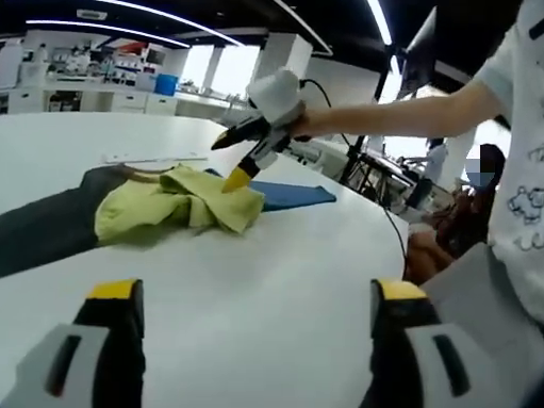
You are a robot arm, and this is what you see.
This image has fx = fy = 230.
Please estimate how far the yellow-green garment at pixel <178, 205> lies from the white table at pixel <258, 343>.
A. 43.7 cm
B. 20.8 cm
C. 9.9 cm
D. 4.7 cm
B
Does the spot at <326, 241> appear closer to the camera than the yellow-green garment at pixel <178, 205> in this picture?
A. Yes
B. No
B
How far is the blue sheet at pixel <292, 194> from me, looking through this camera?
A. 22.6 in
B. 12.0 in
A
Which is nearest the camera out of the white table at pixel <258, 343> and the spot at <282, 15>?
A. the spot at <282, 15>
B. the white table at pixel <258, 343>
B
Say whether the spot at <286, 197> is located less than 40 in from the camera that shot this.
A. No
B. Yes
B
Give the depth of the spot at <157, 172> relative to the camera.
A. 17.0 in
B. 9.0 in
A
